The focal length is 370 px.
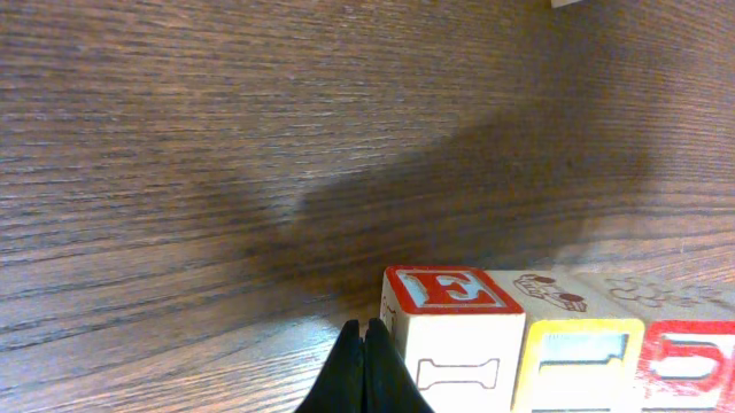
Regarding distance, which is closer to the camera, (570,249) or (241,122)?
(241,122)

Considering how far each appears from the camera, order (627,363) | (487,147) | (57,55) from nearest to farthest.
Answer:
(57,55), (627,363), (487,147)

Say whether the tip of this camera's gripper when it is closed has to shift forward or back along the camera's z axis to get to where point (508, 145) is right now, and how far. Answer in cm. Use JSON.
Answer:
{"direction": "forward", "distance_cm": 2.8}

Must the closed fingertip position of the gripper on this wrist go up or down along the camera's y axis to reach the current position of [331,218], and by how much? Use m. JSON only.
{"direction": "up", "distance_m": 0.031}

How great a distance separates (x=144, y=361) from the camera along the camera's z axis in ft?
0.284

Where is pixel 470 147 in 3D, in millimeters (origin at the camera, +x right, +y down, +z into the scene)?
(32, -19, 116)

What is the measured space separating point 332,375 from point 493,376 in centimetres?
3.9

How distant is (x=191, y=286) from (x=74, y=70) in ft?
0.165

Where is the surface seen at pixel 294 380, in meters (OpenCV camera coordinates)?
(-0.021, 0.049, 0.106)

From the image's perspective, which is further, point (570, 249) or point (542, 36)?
point (570, 249)

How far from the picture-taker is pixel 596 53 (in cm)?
13.3

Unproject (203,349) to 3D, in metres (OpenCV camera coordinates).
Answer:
(-0.041, 0.035, 0.092)

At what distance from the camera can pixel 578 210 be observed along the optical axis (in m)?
0.147

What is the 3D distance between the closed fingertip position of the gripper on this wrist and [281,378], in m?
0.028

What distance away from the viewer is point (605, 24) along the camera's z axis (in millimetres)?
132

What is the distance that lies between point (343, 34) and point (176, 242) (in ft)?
0.208

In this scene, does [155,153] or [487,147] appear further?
[487,147]

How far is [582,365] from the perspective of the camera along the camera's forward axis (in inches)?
3.45

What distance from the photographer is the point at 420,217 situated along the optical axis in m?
0.113

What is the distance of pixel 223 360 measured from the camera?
95mm

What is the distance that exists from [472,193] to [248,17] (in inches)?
3.17

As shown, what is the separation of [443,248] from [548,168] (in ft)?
0.167

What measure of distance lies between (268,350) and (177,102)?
0.216 ft

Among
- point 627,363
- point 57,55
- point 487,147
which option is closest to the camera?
point 57,55

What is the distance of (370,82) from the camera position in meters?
0.097

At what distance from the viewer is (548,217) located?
0.139 meters

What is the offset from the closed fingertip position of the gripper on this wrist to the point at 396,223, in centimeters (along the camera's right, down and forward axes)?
(0.9, -2.9, 1.5)
